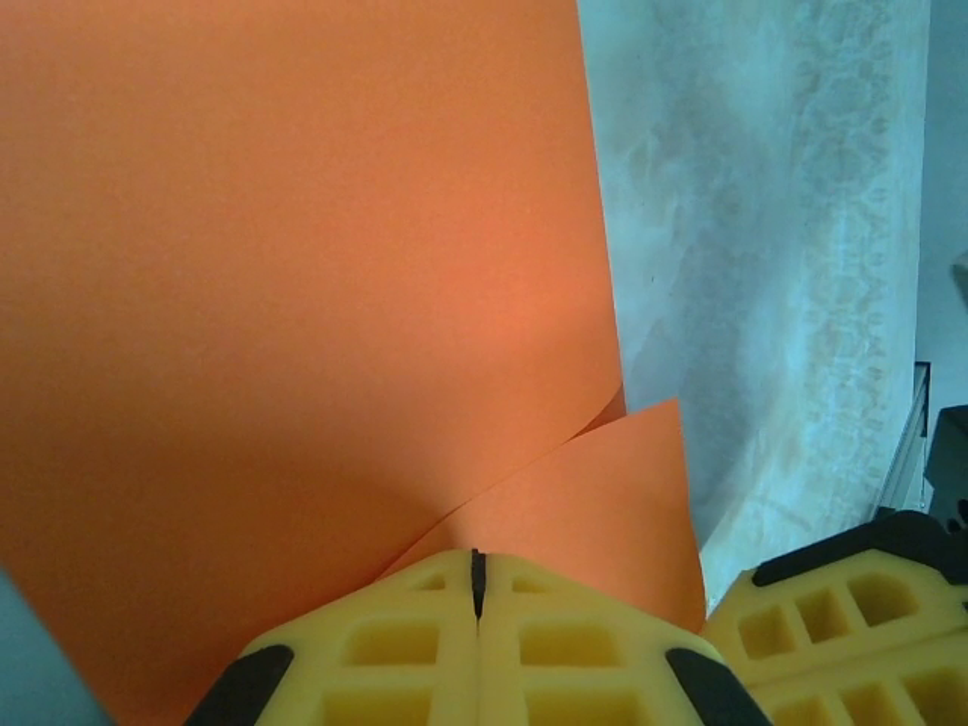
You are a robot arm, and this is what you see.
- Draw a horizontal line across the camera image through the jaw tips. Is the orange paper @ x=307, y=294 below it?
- No.
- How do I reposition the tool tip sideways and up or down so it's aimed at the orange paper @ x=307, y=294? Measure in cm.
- 2.2 cm to the left, then 4.8 cm up.
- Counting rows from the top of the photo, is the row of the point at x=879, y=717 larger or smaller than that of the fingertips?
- Larger.
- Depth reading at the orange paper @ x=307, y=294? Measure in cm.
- 7.4 cm.
